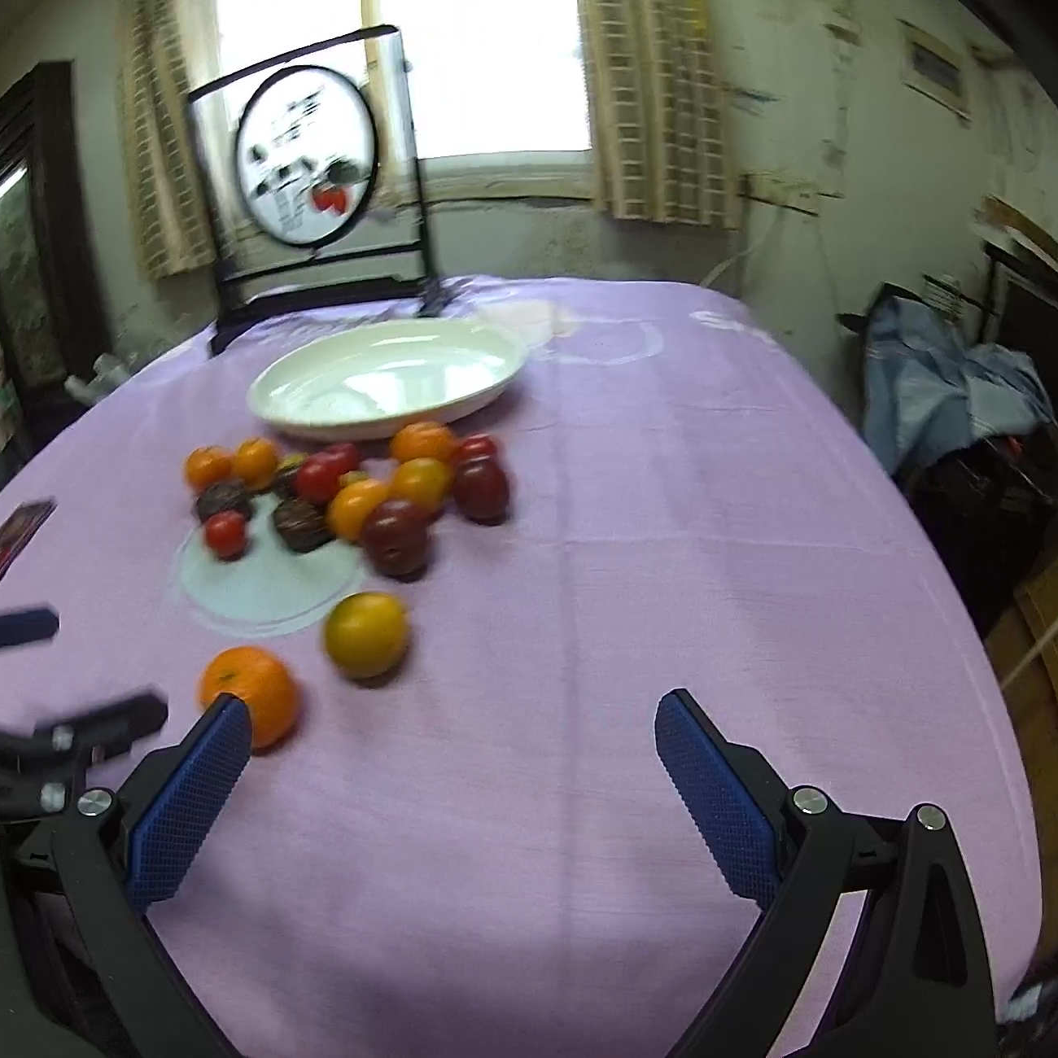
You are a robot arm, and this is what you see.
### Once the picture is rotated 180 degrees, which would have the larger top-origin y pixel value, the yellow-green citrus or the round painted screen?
the round painted screen

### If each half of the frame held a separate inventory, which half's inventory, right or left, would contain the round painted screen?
left

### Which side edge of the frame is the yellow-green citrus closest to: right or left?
left

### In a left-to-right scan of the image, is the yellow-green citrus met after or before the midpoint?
before

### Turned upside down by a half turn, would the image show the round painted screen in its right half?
yes

